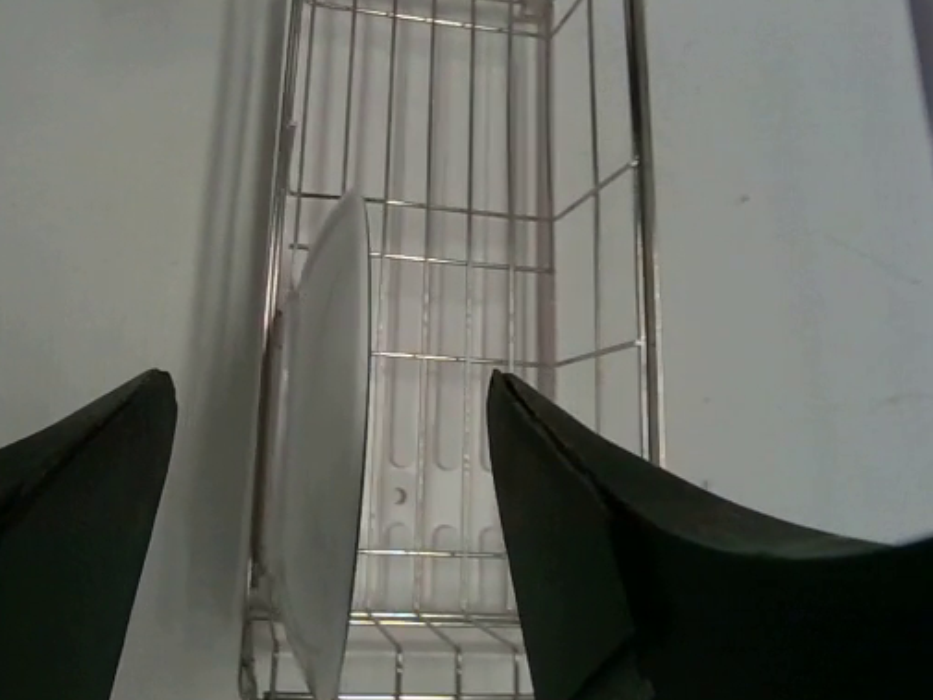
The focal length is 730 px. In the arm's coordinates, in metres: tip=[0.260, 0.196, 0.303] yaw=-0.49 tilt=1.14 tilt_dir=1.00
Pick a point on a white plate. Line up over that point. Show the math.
White plate: at (316, 470)
Where the gripper would land: (287, 428)
Error right in the image ≈ 0.008 m
Error up in the image ≈ -0.014 m
Image right, in the arm's axes = (cos(yaw), sin(yaw)) = (cos(-0.49), sin(-0.49)) = (0.882, -0.471)
Image up, in the arm's axes = (-sin(yaw), cos(yaw)) = (0.471, 0.882)
Move = error right * image right + error up * image up = 0.008 * (0.882, -0.471) + (-0.014) * (0.471, 0.882) = (0.000, -0.016) m
Goal = tip + move = (0.260, 0.196) + (0.000, -0.016) = (0.260, 0.180) m
Length of the move = sqrt(0.000^2 + (-0.016)^2) = 0.016 m
Lined up to begin with (within 0.02 m)? 0.016 < 0.02, so yes
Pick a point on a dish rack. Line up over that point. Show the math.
Dish rack: at (464, 78)
Where the gripper would land: (287, 428)
Error right in the image ≈ 0.128 m
Error up in the image ≈ 0.255 m
Image right, in the arm's axes = (cos(yaw), sin(yaw)) = (cos(-0.49), sin(-0.49)) = (0.882, -0.471)
Image up, in the arm's axes = (-sin(yaw), cos(yaw)) = (0.471, 0.882)
Move = error right * image right + error up * image up = 0.128 * (0.882, -0.471) + 0.255 * (0.471, 0.882) = (0.233, 0.165) m
Goal = tip + move = (0.260, 0.196) + (0.233, 0.165) = (0.493, 0.361) m
Length of the move = sqrt(0.233^2 + 0.165^2) = 0.286 m
Lined up to begin with (within 0.02 m)? 0.286 >= 0.02, so no
